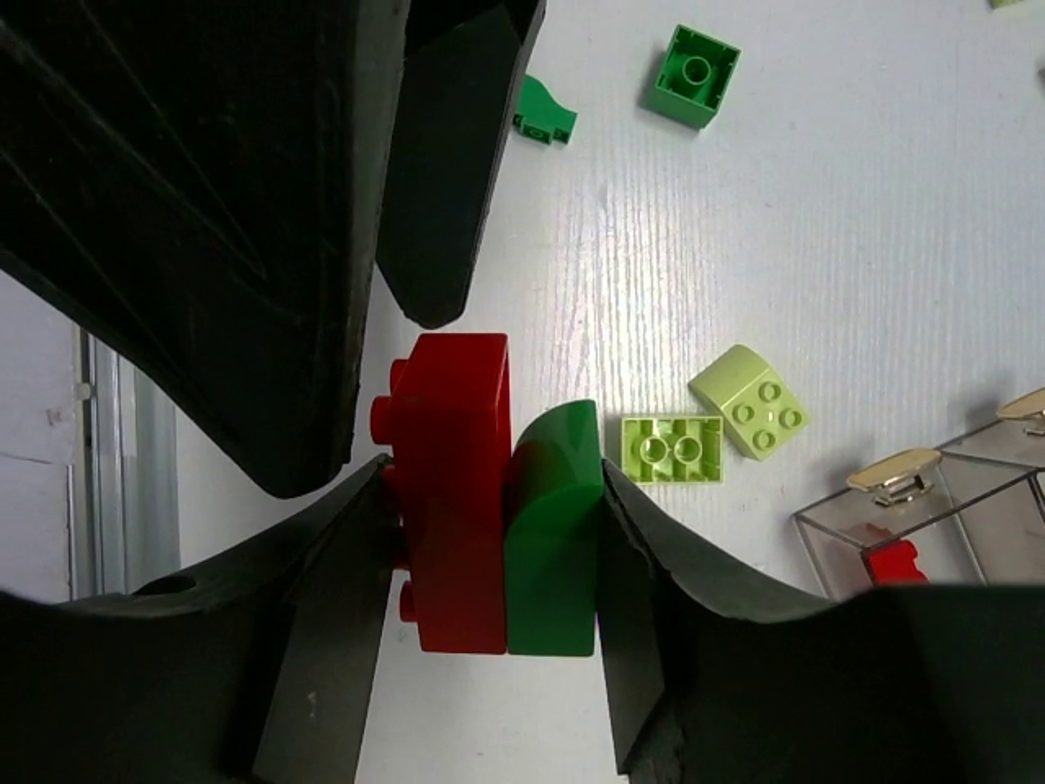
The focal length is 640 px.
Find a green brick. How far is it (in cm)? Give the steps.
Pixel: (665, 448)
Opposite edges: (622, 449), (720, 449)
Span in the image = 720 - 622 = 98 px
True span ≈ 4.6 cm
Distance from the camera = focal length × true span / span in the image = 640 × 4.6 / 98 = 30.0 cm
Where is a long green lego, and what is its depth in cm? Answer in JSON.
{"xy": [557, 461], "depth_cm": 12.6}
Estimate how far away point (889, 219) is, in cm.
31.9
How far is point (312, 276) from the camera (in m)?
0.078
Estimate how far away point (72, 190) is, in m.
0.076
